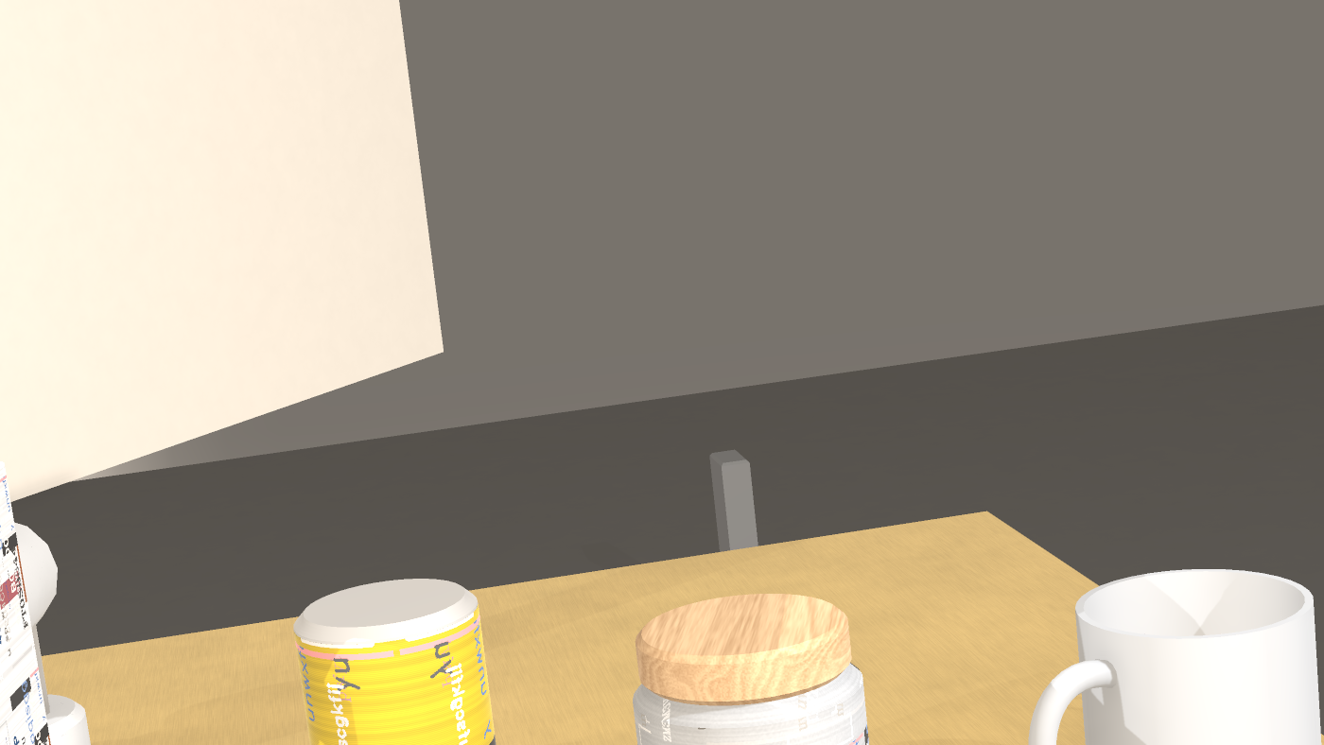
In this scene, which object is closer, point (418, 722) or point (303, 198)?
point (418, 722)

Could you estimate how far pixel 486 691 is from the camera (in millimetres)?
779

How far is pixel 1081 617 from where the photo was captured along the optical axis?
31.12 inches

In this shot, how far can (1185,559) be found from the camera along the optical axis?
3420 mm

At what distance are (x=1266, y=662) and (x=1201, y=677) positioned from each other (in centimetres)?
2.4

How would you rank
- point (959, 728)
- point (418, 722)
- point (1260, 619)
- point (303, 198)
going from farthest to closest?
point (303, 198)
point (959, 728)
point (1260, 619)
point (418, 722)

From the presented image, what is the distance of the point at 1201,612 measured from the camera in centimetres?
83.4

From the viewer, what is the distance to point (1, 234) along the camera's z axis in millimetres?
4799

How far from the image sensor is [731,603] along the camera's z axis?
66.7 cm

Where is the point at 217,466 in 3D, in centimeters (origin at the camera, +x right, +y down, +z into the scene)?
(-101.5, 21.5, 496.2)

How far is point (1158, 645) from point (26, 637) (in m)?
0.420

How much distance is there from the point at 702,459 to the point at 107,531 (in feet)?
4.019

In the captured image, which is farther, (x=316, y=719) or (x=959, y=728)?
(x=959, y=728)

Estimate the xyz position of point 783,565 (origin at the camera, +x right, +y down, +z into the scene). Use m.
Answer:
(0.068, 0.109, 1.219)

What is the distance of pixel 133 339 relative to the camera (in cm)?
515.5

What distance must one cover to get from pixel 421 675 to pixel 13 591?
0.571 feet

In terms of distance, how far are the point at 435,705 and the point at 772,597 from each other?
149 millimetres

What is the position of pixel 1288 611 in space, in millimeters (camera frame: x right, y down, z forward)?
(233, 89, 807)

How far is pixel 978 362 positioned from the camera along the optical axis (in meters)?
5.212

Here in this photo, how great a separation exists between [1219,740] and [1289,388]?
3.968 metres

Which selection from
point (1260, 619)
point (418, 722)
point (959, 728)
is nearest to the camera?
point (418, 722)

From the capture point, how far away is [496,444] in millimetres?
4867
